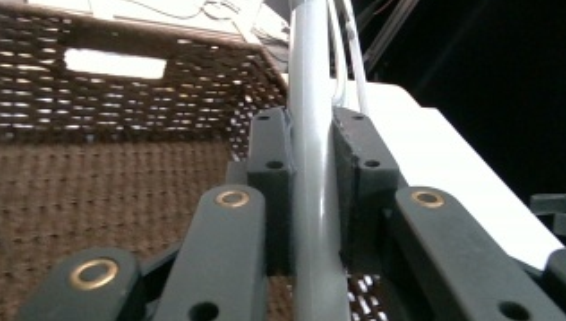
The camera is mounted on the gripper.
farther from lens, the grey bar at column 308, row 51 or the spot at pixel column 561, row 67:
spot at pixel column 561, row 67
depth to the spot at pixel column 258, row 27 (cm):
71.8
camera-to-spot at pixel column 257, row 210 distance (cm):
7.6
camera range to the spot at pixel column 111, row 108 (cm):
36.1
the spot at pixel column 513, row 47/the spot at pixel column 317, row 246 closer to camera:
spot at pixel column 317, row 246
